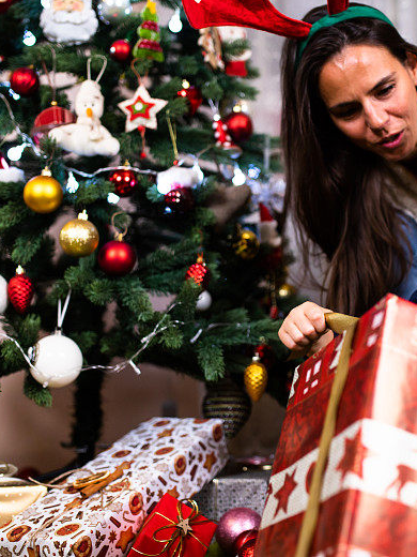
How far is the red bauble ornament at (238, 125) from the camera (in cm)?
155.7
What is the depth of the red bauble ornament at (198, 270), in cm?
134.9
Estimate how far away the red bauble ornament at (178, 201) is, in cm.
136.6
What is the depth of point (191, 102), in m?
1.525
